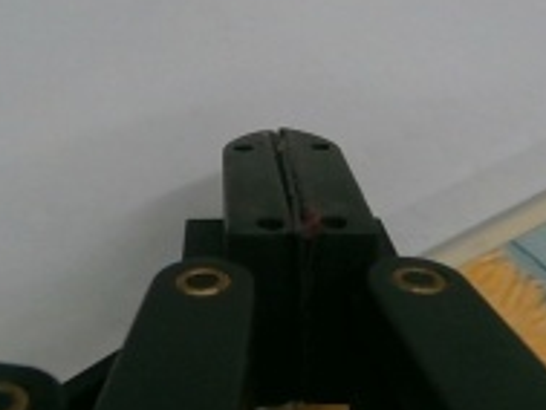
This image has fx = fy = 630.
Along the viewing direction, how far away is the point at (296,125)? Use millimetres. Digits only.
126
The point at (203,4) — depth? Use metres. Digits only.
0.140
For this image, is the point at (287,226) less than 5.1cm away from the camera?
No
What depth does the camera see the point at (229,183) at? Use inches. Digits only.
3.7
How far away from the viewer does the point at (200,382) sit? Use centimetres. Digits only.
6.0
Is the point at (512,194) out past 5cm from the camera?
Yes
